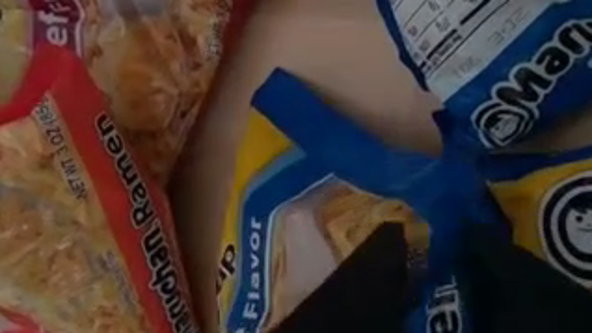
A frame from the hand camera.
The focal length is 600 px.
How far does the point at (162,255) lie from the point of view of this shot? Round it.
It's roughly 21 cm from the lens.

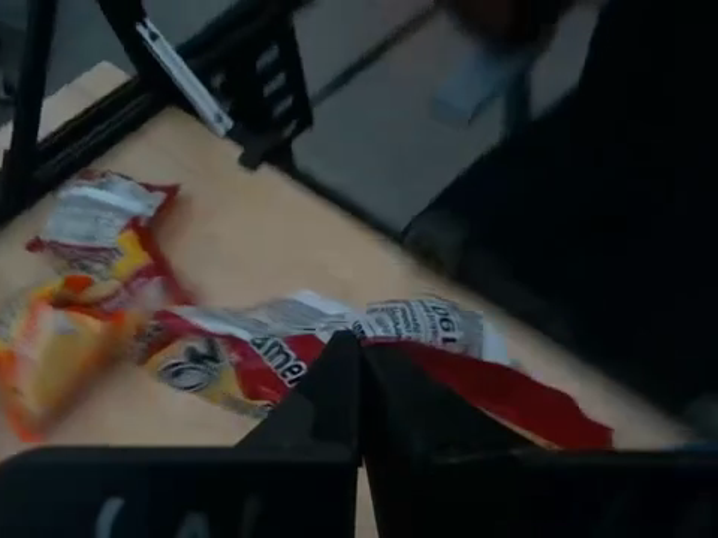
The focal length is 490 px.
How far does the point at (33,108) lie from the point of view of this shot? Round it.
It's roughly 50 cm from the lens.

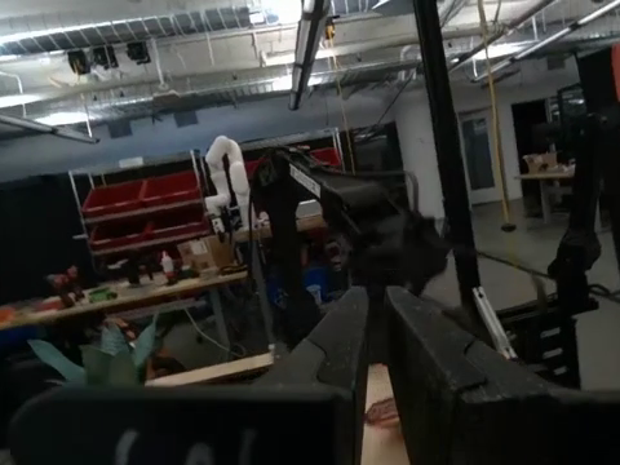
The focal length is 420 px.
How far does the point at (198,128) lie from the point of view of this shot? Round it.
It's roughly 526 cm from the lens.

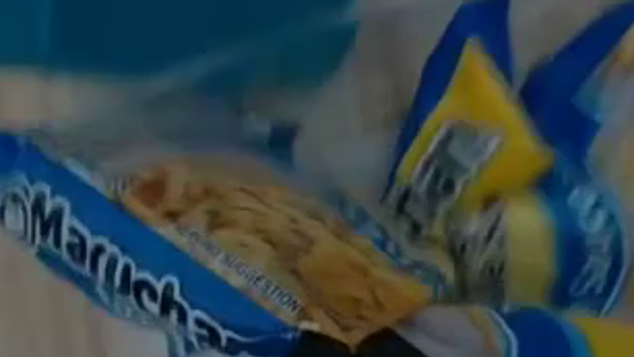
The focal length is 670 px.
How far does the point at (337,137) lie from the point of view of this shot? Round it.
It's roughly 25 cm from the lens.

